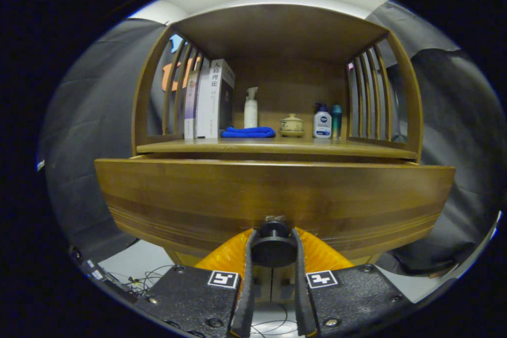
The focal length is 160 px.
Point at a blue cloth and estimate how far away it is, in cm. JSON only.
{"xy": [255, 131], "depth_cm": 40.8}
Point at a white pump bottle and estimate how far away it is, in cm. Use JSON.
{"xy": [251, 103], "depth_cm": 47.8}
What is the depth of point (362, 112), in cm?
41.7
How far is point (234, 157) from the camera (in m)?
0.221
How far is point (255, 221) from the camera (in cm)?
13.6
